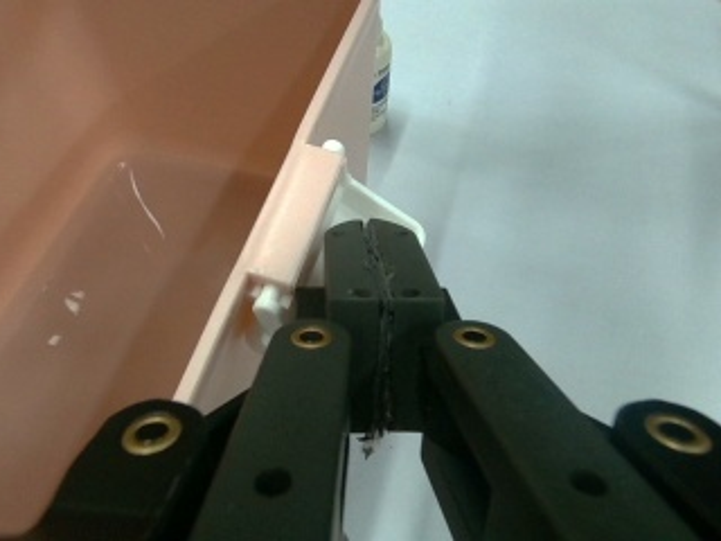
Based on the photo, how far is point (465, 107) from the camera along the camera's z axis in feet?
0.96

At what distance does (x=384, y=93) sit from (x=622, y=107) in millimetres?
144

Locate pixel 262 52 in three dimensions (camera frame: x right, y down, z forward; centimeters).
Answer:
(-4.2, -9.2, 20.4)

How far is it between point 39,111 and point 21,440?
0.15 m

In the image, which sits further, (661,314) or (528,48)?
(528,48)

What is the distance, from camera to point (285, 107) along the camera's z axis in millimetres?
223

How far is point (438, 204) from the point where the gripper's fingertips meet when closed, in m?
0.16

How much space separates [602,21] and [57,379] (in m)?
0.39

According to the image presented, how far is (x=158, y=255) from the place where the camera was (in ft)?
0.77

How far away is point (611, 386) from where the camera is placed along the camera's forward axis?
0.687 feet

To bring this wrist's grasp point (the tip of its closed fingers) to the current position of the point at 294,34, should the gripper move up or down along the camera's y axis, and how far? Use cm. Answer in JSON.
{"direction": "up", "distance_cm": 8.9}

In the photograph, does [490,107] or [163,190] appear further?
[490,107]

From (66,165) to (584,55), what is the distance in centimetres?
31.4

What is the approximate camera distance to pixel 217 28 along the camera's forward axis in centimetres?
20.0

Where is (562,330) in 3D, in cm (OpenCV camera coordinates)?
(8.9, 2.6, 22.2)

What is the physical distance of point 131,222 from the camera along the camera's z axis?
245 millimetres

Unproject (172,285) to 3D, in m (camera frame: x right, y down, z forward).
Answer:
(-0.090, 0.007, 0.228)

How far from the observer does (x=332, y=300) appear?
81mm

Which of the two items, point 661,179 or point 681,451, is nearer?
point 681,451

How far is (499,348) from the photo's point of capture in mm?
74

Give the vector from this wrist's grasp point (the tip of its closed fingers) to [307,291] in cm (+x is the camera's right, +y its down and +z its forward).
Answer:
(-0.8, 0.8, -2.3)

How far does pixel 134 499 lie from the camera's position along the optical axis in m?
0.05

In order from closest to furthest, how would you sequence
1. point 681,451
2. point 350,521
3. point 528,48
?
1. point 681,451
2. point 350,521
3. point 528,48

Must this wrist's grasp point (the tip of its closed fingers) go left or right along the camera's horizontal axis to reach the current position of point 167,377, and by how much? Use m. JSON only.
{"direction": "left", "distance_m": 0.081}

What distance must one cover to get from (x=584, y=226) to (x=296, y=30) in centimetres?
16.6

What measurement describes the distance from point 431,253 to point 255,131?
0.10 m

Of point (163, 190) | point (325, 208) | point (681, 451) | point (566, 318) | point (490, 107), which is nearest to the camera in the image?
point (681, 451)
